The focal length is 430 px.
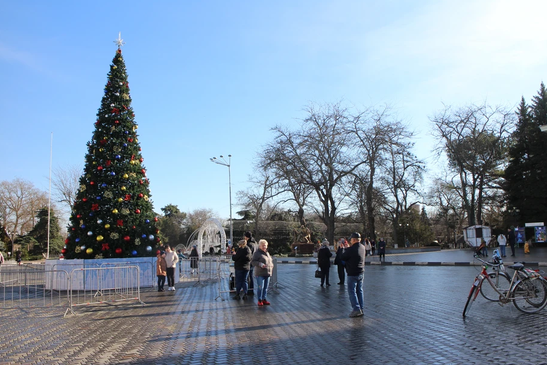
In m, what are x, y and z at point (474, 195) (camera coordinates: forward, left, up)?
(45.04, -20.69, -1.31)

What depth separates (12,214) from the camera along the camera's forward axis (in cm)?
5871

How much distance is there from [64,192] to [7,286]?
29763mm

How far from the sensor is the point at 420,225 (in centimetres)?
5208

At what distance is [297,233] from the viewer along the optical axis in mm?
49301

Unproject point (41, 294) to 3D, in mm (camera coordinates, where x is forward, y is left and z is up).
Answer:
(14868, 7977, -3834)

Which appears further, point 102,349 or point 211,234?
point 211,234

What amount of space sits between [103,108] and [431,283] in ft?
45.9

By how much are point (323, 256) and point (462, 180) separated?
3596cm

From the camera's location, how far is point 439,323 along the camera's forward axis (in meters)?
7.99

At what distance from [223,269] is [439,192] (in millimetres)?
47059

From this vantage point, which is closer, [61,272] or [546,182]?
[61,272]

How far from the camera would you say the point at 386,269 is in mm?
23252

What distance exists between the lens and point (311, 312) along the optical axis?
976 centimetres

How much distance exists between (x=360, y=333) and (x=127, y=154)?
12.9 m

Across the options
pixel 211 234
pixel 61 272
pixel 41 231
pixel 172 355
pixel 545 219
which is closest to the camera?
pixel 172 355

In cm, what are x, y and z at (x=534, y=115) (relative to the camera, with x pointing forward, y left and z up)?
(4885, -2916, 747)

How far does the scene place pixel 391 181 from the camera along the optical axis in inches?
1592

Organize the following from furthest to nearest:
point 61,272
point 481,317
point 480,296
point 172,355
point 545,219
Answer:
point 545,219, point 61,272, point 480,296, point 481,317, point 172,355

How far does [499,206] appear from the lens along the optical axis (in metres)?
49.2

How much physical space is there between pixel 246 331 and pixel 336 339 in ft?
5.66

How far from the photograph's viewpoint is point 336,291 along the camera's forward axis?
13752mm

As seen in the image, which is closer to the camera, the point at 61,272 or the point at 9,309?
the point at 9,309
